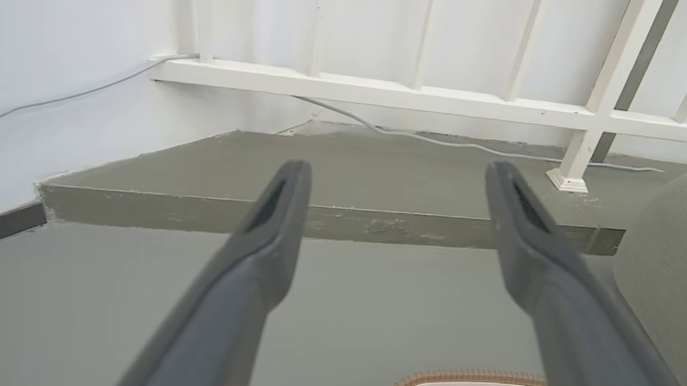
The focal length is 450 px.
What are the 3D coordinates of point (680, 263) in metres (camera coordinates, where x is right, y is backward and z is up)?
(0.443, -0.549, -0.095)

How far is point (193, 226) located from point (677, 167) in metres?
1.175

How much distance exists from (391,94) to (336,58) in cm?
26.7

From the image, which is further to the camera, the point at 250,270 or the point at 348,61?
the point at 348,61

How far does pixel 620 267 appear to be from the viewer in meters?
0.662

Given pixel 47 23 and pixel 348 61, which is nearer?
pixel 47 23

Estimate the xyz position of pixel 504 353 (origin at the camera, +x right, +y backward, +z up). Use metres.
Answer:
(0.244, -0.671, -0.244)

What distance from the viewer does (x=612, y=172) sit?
102.5 centimetres

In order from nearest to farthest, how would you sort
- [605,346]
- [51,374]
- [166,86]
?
[605,346] → [51,374] → [166,86]

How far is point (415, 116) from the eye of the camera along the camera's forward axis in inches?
41.51

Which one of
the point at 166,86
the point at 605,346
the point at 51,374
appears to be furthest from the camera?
the point at 166,86

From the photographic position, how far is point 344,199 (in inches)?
31.93

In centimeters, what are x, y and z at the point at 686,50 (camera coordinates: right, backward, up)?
(81.1, -93.7, 33.5)

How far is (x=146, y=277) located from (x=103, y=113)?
0.278 m

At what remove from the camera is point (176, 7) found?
2.393ft

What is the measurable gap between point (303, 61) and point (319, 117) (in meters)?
0.140

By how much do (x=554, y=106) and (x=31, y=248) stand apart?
37.72 inches

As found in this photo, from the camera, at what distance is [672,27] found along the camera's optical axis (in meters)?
0.912

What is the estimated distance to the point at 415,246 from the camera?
0.835 m

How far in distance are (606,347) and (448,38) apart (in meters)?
1.004

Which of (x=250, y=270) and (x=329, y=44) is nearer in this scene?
(x=250, y=270)

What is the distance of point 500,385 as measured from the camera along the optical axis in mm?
482

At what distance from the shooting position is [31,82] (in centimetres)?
64.3
